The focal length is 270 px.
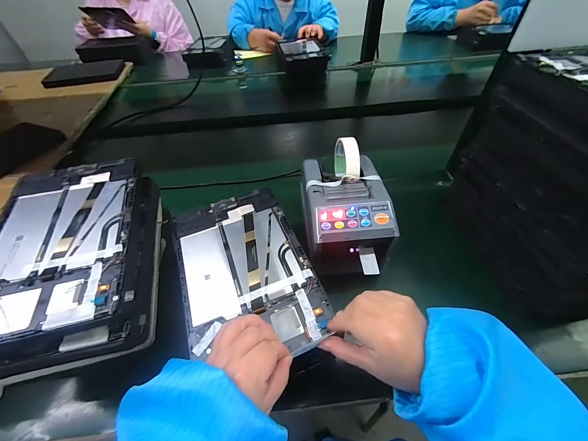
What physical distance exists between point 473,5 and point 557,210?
1.333 meters

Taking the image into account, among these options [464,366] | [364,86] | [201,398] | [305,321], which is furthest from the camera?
[364,86]

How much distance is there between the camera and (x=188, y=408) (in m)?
0.181

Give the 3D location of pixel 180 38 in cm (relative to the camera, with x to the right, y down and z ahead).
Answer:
(-55.5, -89.1, 130.4)

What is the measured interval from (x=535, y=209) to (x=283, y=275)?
0.334 meters

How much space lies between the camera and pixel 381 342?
0.733 ft

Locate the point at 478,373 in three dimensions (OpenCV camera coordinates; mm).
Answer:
(152, 126, 220)

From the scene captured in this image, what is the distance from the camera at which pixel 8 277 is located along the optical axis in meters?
0.271

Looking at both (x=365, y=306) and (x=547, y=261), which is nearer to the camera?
(x=365, y=306)

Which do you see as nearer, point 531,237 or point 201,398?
point 201,398

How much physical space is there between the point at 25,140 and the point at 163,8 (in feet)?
3.360

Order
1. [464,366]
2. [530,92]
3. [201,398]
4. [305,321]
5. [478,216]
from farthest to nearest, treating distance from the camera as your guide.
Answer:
[478,216] → [530,92] → [305,321] → [464,366] → [201,398]

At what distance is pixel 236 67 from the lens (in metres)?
1.032

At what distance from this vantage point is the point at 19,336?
0.773 ft

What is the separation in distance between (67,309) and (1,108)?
1121 mm

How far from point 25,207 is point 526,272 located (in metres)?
0.655

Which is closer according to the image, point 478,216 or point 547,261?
point 547,261

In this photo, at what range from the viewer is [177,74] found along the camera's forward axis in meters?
1.302

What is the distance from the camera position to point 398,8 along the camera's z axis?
151.1 cm

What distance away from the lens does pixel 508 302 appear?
0.407 metres

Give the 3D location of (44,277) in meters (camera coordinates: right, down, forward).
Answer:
(-0.255, 0.058, 0.272)

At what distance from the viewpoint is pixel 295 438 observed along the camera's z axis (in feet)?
1.243

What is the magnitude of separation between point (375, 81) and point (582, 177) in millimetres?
2347
